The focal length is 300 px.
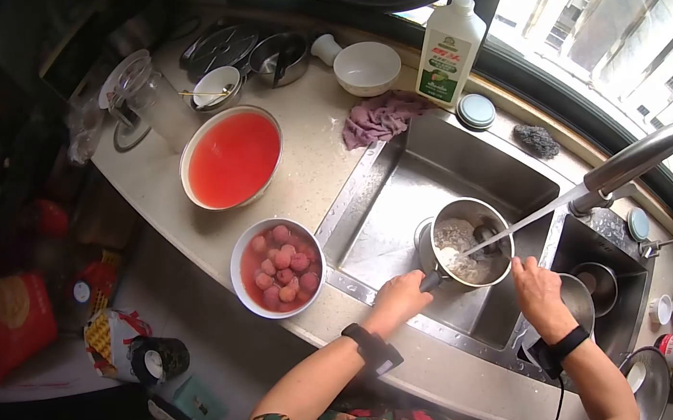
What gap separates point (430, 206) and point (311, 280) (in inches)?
15.39

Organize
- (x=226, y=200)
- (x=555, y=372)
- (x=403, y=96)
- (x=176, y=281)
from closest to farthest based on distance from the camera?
(x=555, y=372)
(x=226, y=200)
(x=403, y=96)
(x=176, y=281)

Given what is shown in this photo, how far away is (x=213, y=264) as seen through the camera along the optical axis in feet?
1.655

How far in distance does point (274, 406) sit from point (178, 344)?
3.965 ft

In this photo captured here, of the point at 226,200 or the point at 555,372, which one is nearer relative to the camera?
the point at 555,372

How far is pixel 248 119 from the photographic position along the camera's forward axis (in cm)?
47.5

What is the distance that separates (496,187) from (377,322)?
523 mm

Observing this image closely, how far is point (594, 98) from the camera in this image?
0.524 meters

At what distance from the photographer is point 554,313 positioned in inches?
12.09

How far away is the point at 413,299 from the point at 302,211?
0.805ft

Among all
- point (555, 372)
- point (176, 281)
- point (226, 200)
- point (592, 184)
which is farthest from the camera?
point (176, 281)

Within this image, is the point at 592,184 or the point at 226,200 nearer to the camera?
the point at 592,184

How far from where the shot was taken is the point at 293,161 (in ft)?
1.811

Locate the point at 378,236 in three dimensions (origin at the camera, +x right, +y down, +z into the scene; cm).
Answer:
(9.7, 6.1, 67.5)

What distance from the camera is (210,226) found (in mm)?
540

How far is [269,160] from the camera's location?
46.2 centimetres

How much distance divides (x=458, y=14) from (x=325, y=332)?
54.6 centimetres

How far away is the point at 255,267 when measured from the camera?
44.1 centimetres

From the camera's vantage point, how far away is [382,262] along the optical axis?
658 millimetres

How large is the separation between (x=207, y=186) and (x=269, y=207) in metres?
0.124

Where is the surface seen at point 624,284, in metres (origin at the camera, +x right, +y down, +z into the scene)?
(0.709, 0.184, 0.450)

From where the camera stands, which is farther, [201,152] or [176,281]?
[176,281]

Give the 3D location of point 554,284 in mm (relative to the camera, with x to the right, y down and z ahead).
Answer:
(314, 109, 333)
